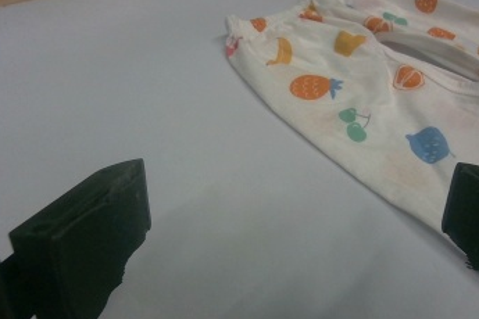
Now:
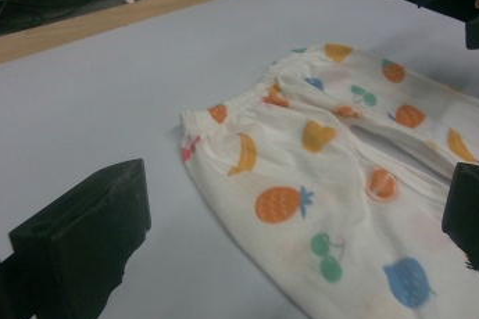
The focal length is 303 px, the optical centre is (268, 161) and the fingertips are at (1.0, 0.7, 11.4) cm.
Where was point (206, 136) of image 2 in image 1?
[247, 40]
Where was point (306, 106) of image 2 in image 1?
[338, 20]
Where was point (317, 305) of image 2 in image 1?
[342, 155]
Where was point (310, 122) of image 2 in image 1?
[342, 32]
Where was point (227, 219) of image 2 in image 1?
[263, 93]
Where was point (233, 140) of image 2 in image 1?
[272, 42]
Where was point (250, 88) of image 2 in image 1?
[288, 9]
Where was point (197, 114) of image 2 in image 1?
[241, 21]
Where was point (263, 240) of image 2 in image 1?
[295, 109]
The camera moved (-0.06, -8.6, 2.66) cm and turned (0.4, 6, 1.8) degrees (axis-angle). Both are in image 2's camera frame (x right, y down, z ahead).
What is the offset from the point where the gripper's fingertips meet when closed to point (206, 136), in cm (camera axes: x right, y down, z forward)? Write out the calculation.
Match in image 1: (247, 40)
Lens distortion: small
Without the rotation = (247, 40) rotated by (-0.4, -6, -1.8) degrees = (211, 42)
Parallax in y = 42 - 136 = -94 px
Pixels from centre = 42 - 161 = -119 px
Depth = (focal length × move down - pixels from centre × move ahead) / parallax = (303 × (-8.6) - (-119) × 2.66) / (-94) = (-2605.8 - (-316.54)) / (-94) = -2289.26 / (-94) = 24.4 cm
Right of the camera = (x - centre x) × depth / focal length = (206 - 268) × 24.4 / 303 = -5.0 cm
Down from the camera = (y - centre y) × depth / focal length = (136 - 161) × 24.4 / 303 = -2.0 cm
Offset = (right, down, depth) - fingertips = (-5.0, -2.0, 24.4) - (1.0, 0.7, 11.4) = (-6.0, -2.7, 13.0) cm
Between the fingers? no
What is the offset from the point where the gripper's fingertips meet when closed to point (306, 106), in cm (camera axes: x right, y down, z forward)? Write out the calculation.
Match in image 1: (338, 20)
Lens distortion: small
Without the rotation = (338, 20) rotated by (-0.4, -6, -1.8) degrees = (301, 23)
Parallax in y = 23 - 106 = -83 px
Pixels from centre = 23 - 161 = -138 px
Depth = (focal length × move down - pixels from centre × move ahead) / parallax = (303 × (-8.6) - (-138) × 2.66) / (-83) = (-2605.8 - (-367.08)) / (-83) = -2238.72 / (-83) = 27.0 cm
Right of the camera = (x - centre x) × depth / focal length = (306 - 268) × 27.0 / 303 = 3.4 cm
Down from the camera = (y - centre y) × depth / focal length = (106 - 161) × 27.0 / 303 = -4.9 cm
Offset = (right, down, depth) - fingertips = (3.4, -4.9, 27.0) - (1.0, 0.7, 11.4) = (2.4, -5.6, 15.6) cm
Between the fingers? no
